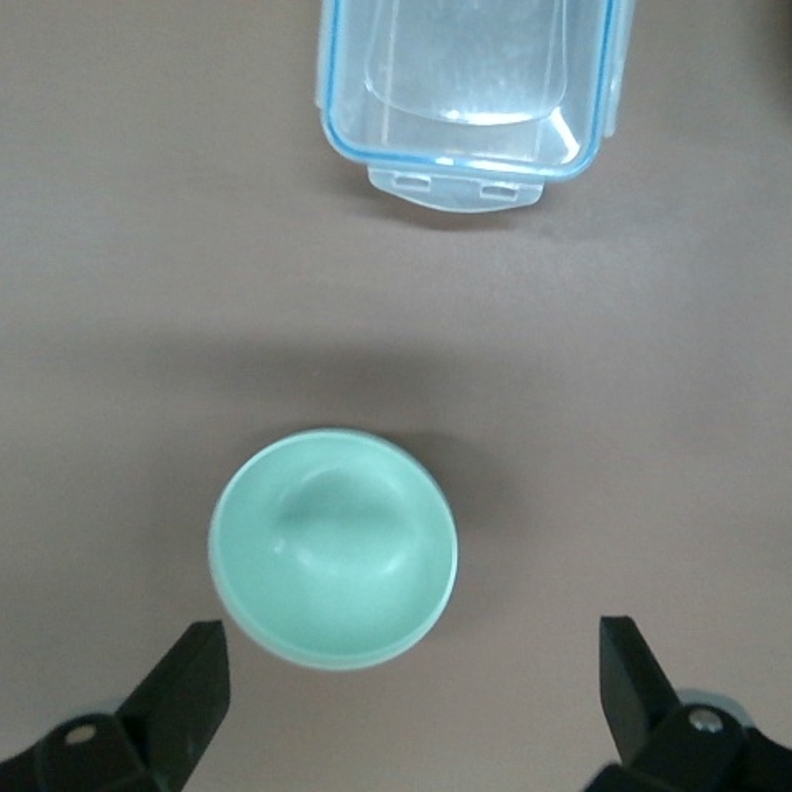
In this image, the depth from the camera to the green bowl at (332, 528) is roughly 0.39 m.
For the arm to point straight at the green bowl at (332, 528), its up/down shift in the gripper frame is 0.04 m down.
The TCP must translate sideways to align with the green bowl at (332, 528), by 0.06 m to the left.
